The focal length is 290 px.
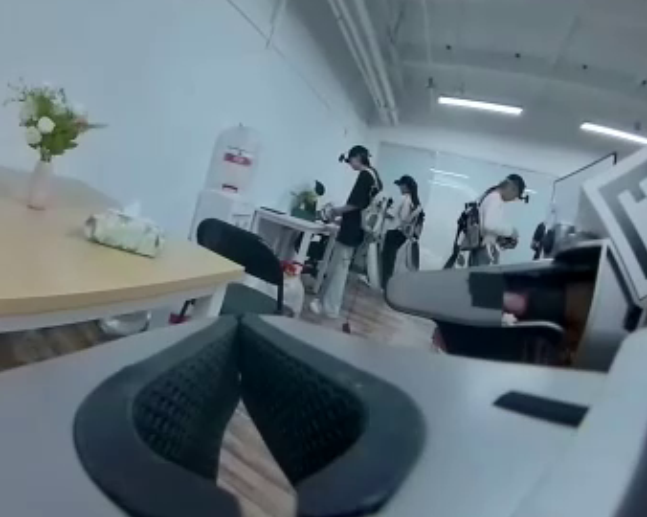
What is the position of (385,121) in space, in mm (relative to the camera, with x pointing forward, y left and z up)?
(4811, -1196, 2329)

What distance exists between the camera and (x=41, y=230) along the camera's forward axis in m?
0.40

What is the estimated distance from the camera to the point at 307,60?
95.04 inches

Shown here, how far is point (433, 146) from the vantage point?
4.80m

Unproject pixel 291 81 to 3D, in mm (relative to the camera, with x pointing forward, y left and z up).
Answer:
(2289, 219, 1588)

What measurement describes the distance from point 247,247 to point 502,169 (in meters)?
5.00

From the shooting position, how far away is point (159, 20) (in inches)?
37.67

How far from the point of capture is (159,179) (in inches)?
54.92

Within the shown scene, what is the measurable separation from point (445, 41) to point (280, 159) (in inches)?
127.30

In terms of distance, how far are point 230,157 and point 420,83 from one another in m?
4.37

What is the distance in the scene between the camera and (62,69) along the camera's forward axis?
0.67 meters

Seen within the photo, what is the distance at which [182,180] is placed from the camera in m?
1.57

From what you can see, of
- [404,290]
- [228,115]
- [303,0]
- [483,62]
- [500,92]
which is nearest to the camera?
[404,290]

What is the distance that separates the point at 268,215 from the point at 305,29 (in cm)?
184.3

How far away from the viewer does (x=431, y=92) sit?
375.6 cm

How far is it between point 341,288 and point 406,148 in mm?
3356

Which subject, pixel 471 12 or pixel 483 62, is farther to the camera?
pixel 483 62

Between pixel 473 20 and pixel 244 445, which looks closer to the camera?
pixel 244 445

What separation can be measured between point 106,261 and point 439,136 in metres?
5.37

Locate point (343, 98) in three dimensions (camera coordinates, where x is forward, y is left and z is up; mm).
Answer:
(3552, -363, 2104)

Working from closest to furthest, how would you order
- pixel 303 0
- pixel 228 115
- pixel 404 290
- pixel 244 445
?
pixel 404 290
pixel 244 445
pixel 228 115
pixel 303 0

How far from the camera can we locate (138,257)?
19.86 inches

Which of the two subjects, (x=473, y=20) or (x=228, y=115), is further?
(x=473, y=20)
